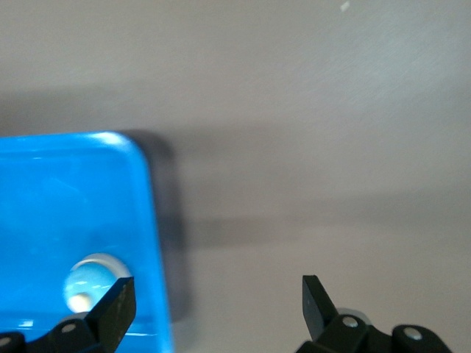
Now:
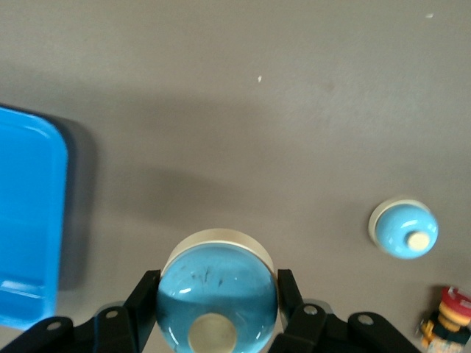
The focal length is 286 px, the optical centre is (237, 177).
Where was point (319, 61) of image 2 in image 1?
out of view
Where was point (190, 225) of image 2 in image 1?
[300, 215]
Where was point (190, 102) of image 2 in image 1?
[266, 68]
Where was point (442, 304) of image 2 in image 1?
out of view
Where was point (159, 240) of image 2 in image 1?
[266, 241]
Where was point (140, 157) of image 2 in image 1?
[224, 151]
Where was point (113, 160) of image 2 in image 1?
[194, 163]
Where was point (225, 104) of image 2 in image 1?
[309, 56]
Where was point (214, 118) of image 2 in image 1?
[300, 78]
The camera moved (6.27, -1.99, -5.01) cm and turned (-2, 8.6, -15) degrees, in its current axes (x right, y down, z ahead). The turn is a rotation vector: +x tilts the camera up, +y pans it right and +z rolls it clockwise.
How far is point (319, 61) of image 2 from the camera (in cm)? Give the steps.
Match in image 1: out of view, so can't triangulate
Depth by eye ≈ 27.9 cm
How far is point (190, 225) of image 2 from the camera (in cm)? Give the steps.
Match in image 1: (300, 215)
Lens distortion: small
With the camera's turn undone = (300, 215) rotated by (2, -8.6, 15) degrees = (246, 213)
Shift in x = 246 − 190 = 56 px
Pixels from centre = 246 − 237 = 9 px
Depth = (focal length × move right − pixels from centre × move ahead) / shift = (286 × 6.27 − 9 × (-5.01)) / 56 = (1793.22 − (-45.09)) / 56 = 1838.31 / 56 = 32.8 cm
